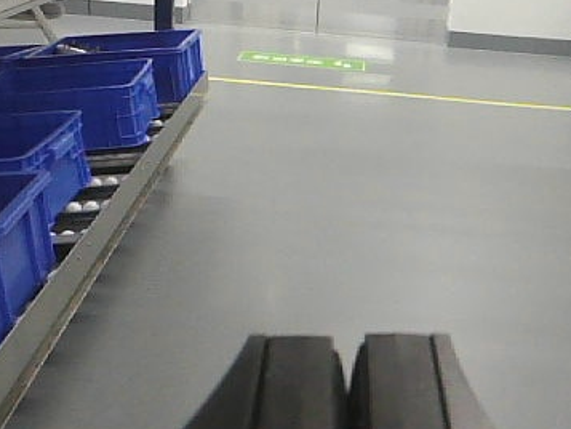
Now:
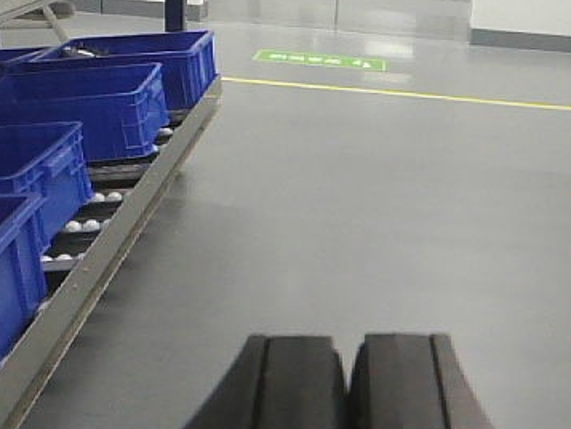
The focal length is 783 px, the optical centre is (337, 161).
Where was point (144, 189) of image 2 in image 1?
[139, 175]
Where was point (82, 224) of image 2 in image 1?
[82, 205]
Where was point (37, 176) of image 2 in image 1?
[43, 158]
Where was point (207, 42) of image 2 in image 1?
[194, 40]
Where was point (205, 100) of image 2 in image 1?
[192, 97]
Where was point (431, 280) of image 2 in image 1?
[408, 263]
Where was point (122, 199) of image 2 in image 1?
[118, 183]
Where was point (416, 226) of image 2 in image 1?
[395, 215]
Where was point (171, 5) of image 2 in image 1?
[160, 5]
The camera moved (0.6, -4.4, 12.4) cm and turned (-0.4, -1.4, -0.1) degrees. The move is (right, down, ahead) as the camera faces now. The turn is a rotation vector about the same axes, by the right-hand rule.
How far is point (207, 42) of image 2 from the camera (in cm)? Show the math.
Match in image 1: (194, 40)
Lens distortion: small
Corrected for the turn = (194, 40) rotated by (0.4, 1.4, 0.1) degrees = (214, 35)
Disparity in x = 214 - 207 = 7 px, too small to triangulate
Depth by eye ≈ 246.0 cm
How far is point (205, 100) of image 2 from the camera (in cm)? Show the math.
Match in image 1: (192, 97)
Lens distortion: small
Corrected for the turn = (192, 97) rotated by (0.4, 1.4, 0.1) degrees = (212, 92)
Disparity in y = 92 - 100 = -8 px, too small to triangulate
Depth by eye ≈ 236.6 cm
